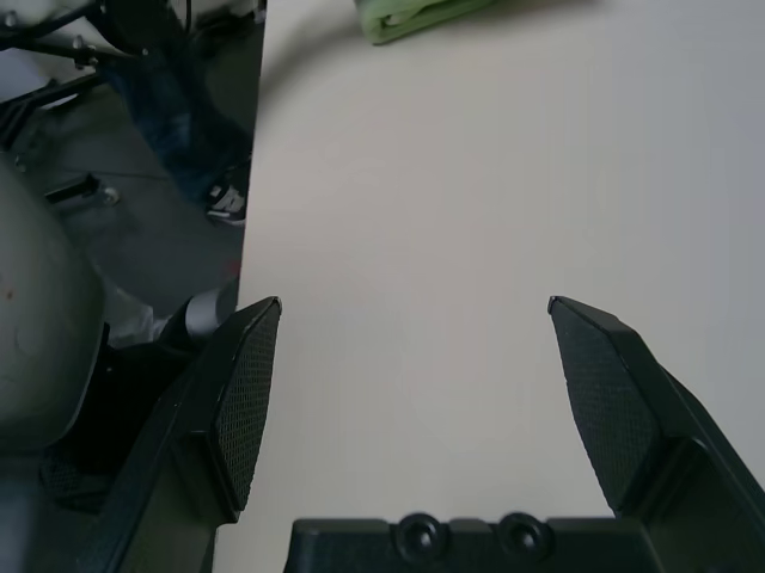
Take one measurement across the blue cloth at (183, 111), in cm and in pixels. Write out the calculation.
True size ~ 20.9 cm
Opposite edges: (144, 139), (209, 94)
Apparent size = sqrt((209 - 144)**2 + (139 - 94)**2) = 79 px
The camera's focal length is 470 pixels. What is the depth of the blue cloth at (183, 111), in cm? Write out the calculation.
Depth = focal length * true size / apparent size = 470 * 20.9 / 79 = 124.3 cm
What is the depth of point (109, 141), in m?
1.957
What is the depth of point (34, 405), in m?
0.321
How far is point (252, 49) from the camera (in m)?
1.929
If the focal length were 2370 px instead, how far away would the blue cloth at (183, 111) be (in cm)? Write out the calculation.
Depth = focal length * true size / apparent size = 2370 * 20.9 / 79 = 627.0 cm
